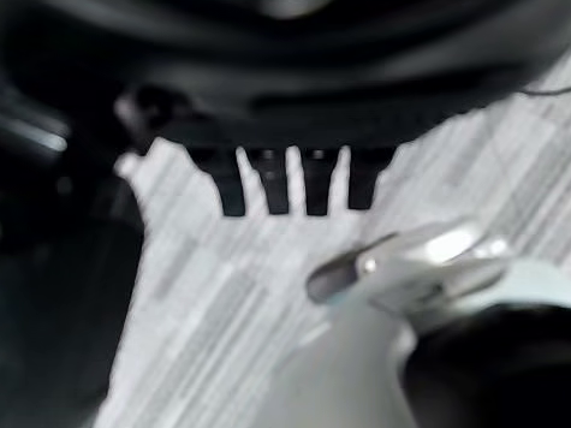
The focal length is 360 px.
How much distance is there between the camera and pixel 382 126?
7.1 centimetres

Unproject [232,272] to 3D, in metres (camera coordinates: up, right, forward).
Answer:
(-0.097, -0.087, 0.601)

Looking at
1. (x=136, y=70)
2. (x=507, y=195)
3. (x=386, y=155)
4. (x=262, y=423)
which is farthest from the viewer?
(x=507, y=195)

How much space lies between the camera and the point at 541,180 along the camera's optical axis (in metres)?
0.558

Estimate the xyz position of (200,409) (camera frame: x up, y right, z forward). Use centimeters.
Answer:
(-33.1, -14.4, 61.1)

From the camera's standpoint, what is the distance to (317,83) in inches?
2.24

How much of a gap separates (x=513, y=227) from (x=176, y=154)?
56.1 centimetres

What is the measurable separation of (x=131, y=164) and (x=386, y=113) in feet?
2.060

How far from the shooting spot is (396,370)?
0.373 feet

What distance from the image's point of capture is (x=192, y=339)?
61.4 centimetres

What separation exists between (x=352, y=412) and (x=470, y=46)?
0.332ft

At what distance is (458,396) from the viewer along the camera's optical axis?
0.097m

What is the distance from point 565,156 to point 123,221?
68.8 centimetres

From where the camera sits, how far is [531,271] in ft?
0.536

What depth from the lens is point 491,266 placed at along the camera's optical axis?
0.161 metres

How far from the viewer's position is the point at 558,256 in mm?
557

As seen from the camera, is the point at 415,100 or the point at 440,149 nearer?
the point at 415,100

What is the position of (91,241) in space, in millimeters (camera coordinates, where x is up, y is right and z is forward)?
(-5, -34, 65)

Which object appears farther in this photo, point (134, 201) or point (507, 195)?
point (507, 195)

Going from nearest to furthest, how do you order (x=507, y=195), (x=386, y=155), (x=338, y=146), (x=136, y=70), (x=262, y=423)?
1. (x=136, y=70)
2. (x=338, y=146)
3. (x=386, y=155)
4. (x=262, y=423)
5. (x=507, y=195)

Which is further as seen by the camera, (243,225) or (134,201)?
(243,225)

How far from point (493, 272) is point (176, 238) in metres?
0.540

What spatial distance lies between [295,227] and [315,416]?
1.548ft
